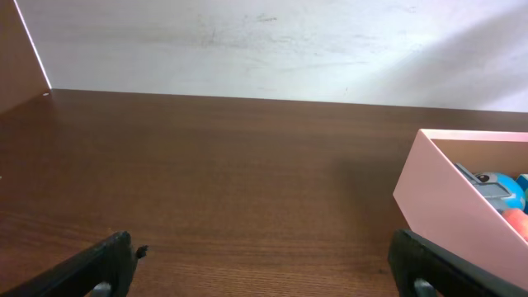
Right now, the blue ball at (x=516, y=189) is 34.4 cm from the gripper tips.
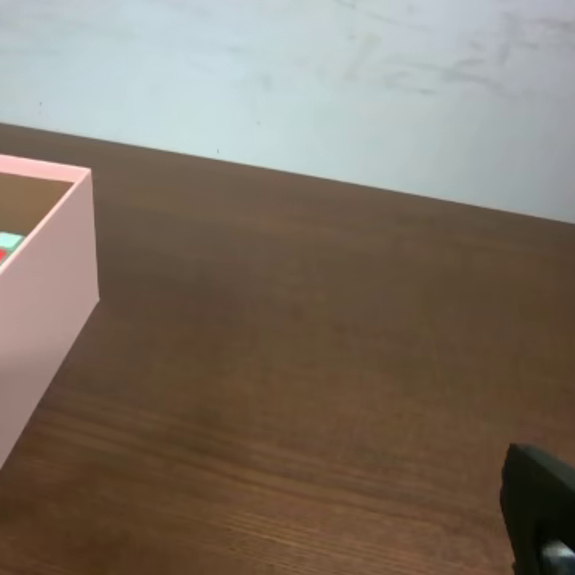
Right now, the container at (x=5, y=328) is 18.6 cm from the gripper tips.
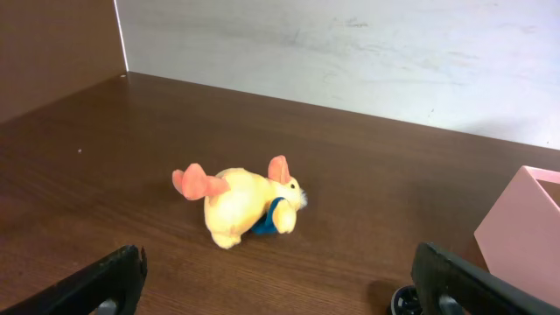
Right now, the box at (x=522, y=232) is 27.9 cm from the gripper tips.
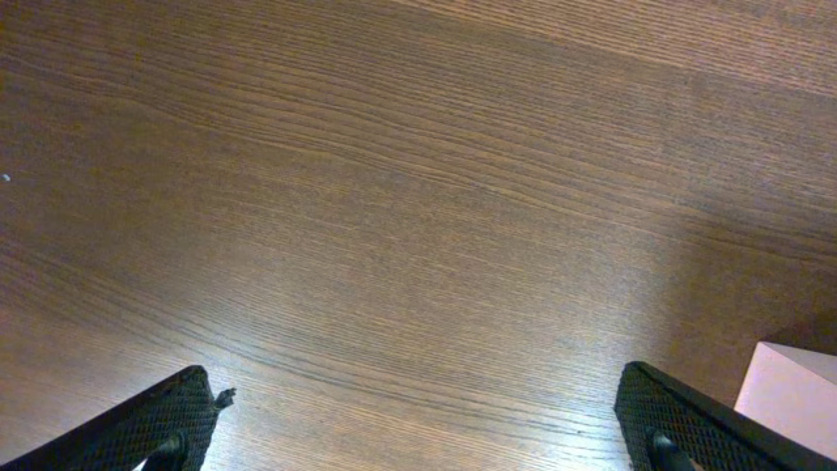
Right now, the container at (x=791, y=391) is 26.3 cm from the gripper tips.
